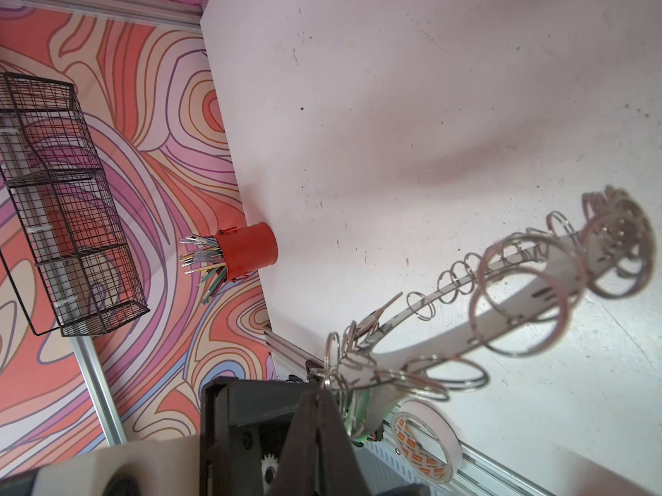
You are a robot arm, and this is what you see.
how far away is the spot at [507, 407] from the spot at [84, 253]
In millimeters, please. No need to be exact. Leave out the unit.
690
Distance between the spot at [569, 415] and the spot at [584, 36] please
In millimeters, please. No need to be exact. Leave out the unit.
285
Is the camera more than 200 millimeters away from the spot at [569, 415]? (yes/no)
yes
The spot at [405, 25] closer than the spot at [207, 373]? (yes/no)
yes
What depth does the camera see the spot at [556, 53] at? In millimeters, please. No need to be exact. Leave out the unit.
209
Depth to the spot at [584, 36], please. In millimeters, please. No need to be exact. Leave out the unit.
197
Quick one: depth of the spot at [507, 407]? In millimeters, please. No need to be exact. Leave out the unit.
304
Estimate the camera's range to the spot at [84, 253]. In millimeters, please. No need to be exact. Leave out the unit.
494
